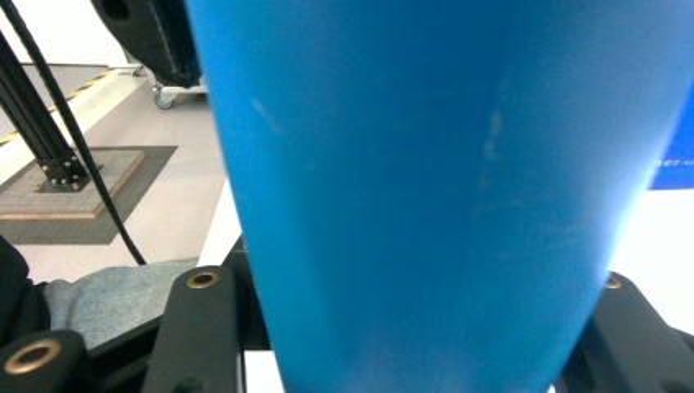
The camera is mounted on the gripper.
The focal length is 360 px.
How far does pixel (x=495, y=377) lie from the point of view of this shot? -> 62 mm
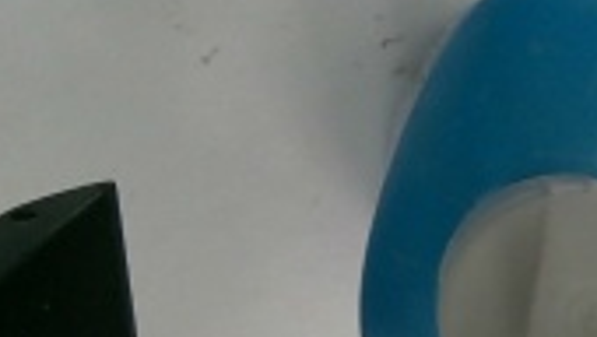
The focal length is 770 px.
How far does pixel (x=110, y=40) lie from the point of view of this shot? -> 285 mm
